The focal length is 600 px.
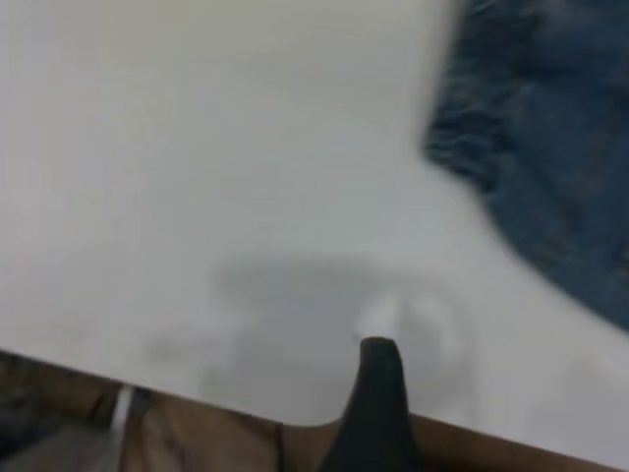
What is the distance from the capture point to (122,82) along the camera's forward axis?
36.4cm

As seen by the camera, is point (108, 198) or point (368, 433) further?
point (108, 198)

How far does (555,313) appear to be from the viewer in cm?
35.7

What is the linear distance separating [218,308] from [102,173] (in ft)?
0.345

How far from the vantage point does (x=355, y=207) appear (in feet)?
1.187

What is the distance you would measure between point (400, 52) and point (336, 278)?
0.467ft

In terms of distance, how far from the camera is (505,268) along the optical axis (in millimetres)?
360

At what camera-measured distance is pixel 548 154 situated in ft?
1.117

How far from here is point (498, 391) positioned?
1.143ft

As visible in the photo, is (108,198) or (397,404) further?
(108,198)

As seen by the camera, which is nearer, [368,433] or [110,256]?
[368,433]

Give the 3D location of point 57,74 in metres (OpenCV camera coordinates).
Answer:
(-0.157, -0.101, 0.363)

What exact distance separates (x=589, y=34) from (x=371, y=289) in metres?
0.184

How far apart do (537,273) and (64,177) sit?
0.283m

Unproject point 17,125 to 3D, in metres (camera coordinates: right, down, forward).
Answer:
(-0.179, -0.069, 0.358)

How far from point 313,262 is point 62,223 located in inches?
5.76

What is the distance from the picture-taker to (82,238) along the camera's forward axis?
0.350 meters

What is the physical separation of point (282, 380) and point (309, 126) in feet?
0.497

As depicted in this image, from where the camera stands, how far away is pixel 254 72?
1.197 feet

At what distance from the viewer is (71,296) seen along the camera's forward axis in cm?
34.3

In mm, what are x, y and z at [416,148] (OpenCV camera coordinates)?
(58, -57, 365)
